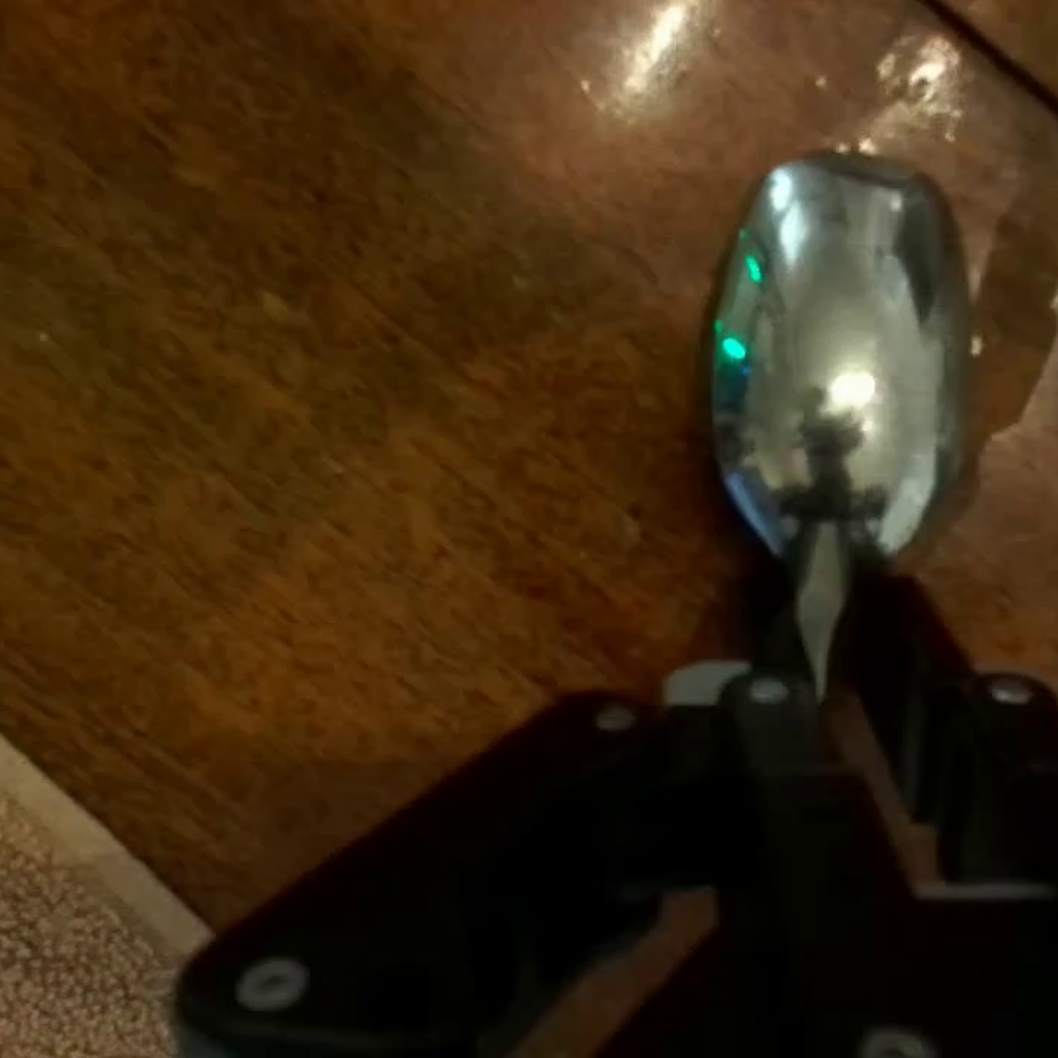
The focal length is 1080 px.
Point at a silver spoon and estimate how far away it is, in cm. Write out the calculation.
Position in the image: (841, 306)
Edges: (835, 154), (846, 598)
Apparent span = √((846 - 835)² + (598 - 154)²) = 444 px
True span ≈ 6.4 cm
Distance from the camera = focal length × true span / apparent span = 1080 × 6.4 / 444 = 15.6 cm
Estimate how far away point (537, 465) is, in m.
0.168
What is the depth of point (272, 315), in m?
0.166
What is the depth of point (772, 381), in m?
0.154
